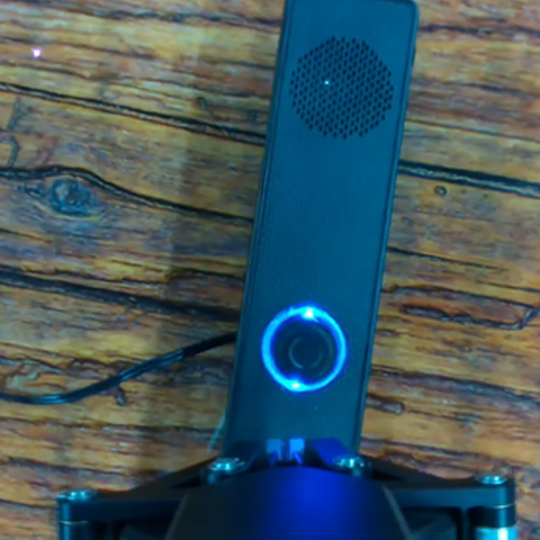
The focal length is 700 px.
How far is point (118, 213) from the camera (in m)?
0.37
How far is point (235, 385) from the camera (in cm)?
30.9
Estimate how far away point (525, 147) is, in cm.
36.0
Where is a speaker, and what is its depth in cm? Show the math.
Location: (349, 27)
Opposite edges: (257, 213), (387, 231)
Apparent size = √((387 - 257)² + (231 - 213)²) = 131 px
True size ≈ 5.7 cm
Distance = focal length · true size / apparent size = 700 · 5.7 / 131 = 30.5 cm
